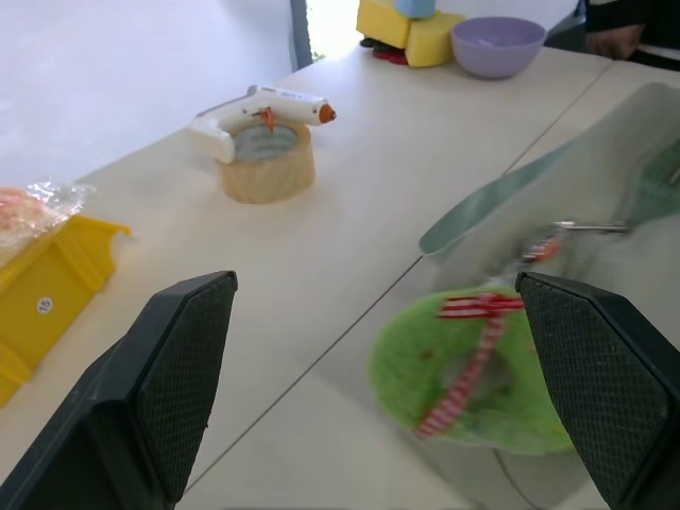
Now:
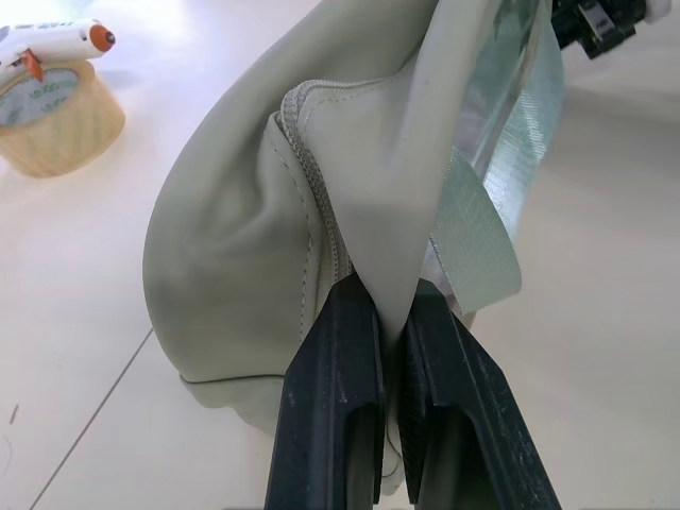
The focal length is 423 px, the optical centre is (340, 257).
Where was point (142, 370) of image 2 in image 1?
[308, 386]
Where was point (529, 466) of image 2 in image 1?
on the gripper
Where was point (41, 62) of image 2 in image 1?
[274, 118]
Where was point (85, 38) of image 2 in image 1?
[315, 111]
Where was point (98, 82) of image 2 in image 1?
[310, 144]
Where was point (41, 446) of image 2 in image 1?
[220, 418]
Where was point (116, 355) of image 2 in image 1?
[288, 366]
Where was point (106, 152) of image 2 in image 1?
[297, 197]
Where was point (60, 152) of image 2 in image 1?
[265, 188]
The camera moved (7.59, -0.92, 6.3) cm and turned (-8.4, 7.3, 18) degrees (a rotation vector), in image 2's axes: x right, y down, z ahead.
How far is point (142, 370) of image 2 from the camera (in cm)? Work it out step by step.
Same point in image 1: (308, 386)
Lens distortion: small
Corrected for the turn = (308, 386) rotated by (8.4, -7.3, -18) degrees = (287, 334)
Parallax in x = 287 - 142 = 145 px
Pixels from centre = 287 - 340 = -53 px
Depth = (focal length × move right - pixels from centre × move ahead) / parallax = (423 × 7.59 - (-53) × 6.3) / 145 = (3210.57 - (-333.9)) / 145 = 3544.47 / 145 = 24.4 cm
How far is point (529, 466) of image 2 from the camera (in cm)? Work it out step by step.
Same point in image 1: it moves with the camera, so can't triangulate
Estimated depth ≈ 5.5 cm
